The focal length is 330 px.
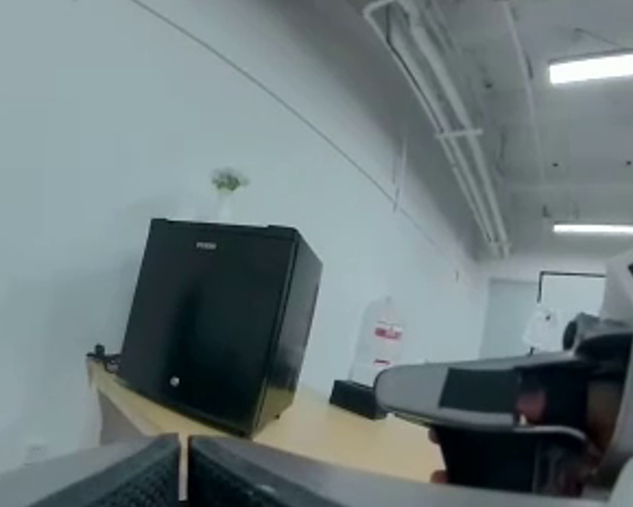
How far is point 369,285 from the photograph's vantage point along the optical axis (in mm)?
2582

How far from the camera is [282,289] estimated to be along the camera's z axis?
715 millimetres

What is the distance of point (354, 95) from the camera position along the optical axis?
7.890 feet

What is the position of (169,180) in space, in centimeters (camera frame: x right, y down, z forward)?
(-53.9, -29.0, 114.9)

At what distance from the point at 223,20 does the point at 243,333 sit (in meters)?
1.485

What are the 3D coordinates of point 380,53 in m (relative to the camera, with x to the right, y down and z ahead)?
(0.623, -1.631, 2.688)

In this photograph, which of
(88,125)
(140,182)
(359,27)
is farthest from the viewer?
(359,27)

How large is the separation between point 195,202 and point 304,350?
2.361 ft

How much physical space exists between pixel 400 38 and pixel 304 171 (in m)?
1.055

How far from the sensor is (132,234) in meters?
1.020

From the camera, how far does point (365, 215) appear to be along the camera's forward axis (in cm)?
249.6

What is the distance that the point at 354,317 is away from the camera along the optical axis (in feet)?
7.894

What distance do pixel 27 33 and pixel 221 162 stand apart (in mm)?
904

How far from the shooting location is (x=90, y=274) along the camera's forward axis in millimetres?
891

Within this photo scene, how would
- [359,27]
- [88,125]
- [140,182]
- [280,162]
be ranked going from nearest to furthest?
[88,125], [140,182], [280,162], [359,27]

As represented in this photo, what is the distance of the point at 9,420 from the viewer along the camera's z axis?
0.639 m

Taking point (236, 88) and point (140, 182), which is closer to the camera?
point (140, 182)

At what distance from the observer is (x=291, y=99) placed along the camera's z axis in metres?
1.784

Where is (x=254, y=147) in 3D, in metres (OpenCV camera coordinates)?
(-0.274, -0.509, 1.540)

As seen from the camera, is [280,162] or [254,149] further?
[280,162]

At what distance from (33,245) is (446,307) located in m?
4.636

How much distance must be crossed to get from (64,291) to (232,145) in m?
0.958
